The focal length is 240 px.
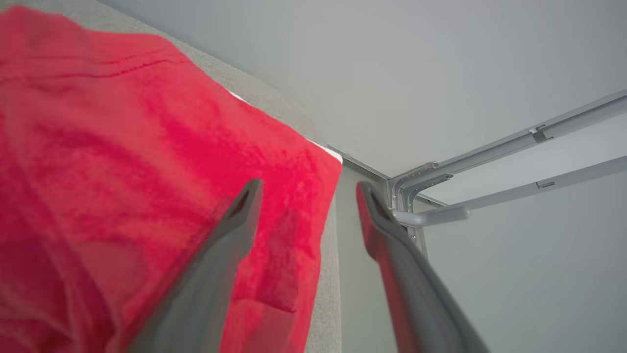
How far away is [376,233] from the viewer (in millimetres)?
79

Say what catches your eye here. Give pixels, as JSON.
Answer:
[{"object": "garment", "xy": [122, 171]}]
